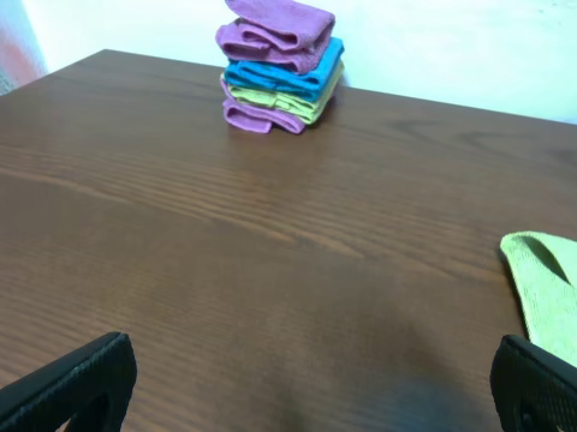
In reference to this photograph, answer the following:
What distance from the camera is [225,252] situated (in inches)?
13.03

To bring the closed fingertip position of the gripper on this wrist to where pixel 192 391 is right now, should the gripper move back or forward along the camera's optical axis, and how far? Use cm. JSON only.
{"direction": "forward", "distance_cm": 14.7}

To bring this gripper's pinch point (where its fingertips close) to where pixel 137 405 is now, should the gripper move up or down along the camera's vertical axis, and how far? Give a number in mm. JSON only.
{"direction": "down", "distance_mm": 79}

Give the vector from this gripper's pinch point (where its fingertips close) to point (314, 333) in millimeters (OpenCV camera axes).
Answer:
(14, 48, 177)

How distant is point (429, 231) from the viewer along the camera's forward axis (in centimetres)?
35.3

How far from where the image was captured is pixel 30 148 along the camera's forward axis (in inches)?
17.80

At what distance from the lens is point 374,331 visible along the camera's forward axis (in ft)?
0.896

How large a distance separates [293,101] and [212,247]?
0.221m

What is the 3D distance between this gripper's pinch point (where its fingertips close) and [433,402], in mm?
183

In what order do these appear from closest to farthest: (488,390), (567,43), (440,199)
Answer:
(488,390), (440,199), (567,43)

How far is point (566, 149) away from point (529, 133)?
0.049 metres

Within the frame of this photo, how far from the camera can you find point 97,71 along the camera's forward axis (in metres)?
0.626

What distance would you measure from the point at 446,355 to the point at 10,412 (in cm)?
25.6

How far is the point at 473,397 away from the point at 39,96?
0.623m

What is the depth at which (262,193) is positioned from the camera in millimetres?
392

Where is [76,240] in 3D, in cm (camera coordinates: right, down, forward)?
(-18.0, 2.1, 34.0)

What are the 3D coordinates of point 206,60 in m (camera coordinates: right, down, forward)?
(-0.138, -0.263, 0.666)

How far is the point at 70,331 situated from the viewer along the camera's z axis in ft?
0.896

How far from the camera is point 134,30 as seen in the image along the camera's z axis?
0.677 m

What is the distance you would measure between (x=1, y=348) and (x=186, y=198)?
0.184 m

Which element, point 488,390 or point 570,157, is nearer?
point 488,390

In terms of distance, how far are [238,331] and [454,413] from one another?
0.485ft

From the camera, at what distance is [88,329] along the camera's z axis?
0.902ft

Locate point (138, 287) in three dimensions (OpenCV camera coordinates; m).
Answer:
(-0.114, 0.054, 0.303)

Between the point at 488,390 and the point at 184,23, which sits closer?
the point at 488,390

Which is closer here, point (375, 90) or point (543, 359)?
point (543, 359)

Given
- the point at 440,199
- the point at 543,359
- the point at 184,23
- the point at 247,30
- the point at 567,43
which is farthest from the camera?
the point at 184,23
